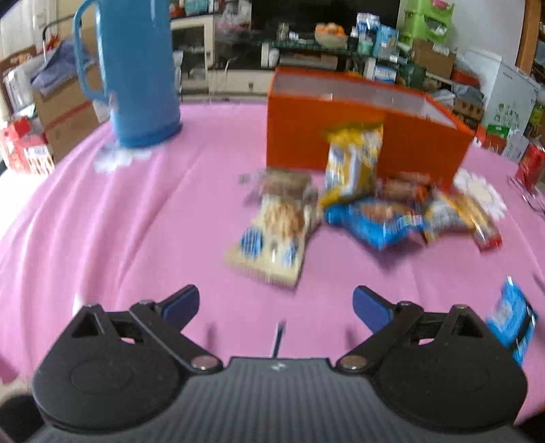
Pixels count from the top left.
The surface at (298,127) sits 28.6 cm from the camera.
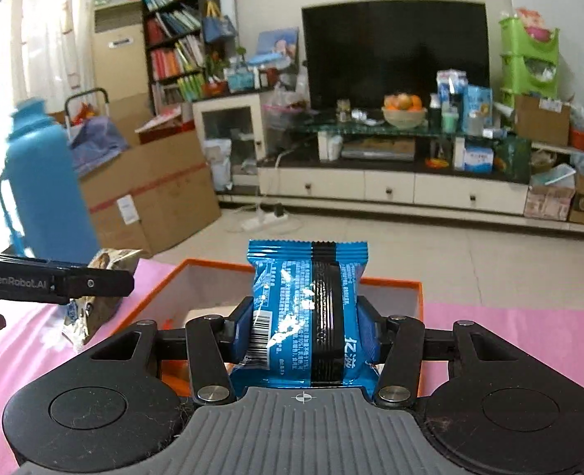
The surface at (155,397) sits 5.4 cm from the camera.
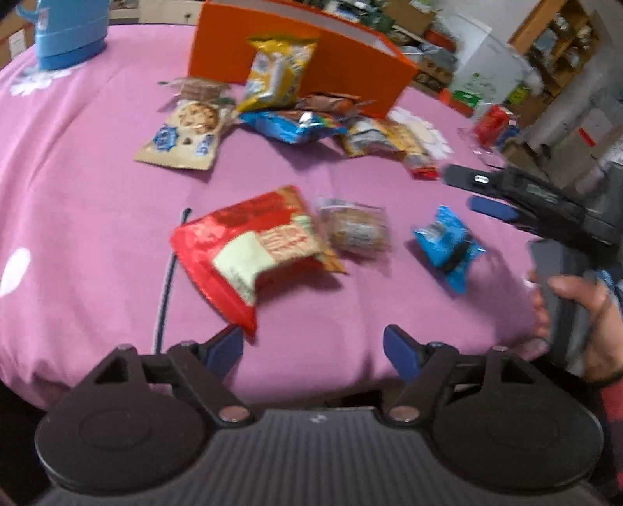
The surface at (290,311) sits 18.4 cm from the camera.
